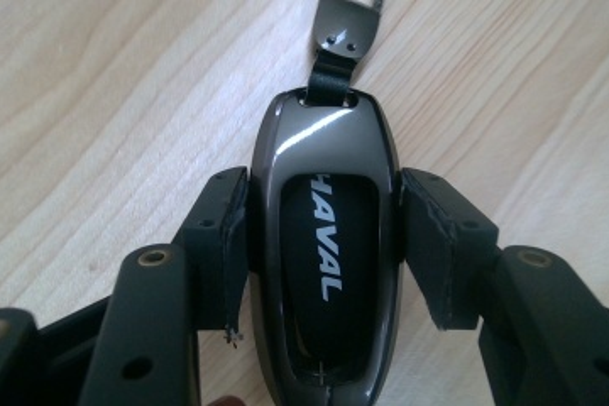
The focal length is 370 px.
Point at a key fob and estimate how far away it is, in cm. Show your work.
Position in the image: (323, 259)
Edges: (249, 246), (398, 246)
Size in the image = 398 - 249 = 149 px
Real size ≈ 3.7 cm
Distance from the camera = focal length * real size / size in the image = 370 * 3.7 / 149 = 9.2 cm
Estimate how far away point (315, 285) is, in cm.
9.0
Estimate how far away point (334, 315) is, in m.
0.090
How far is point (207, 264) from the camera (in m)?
0.073
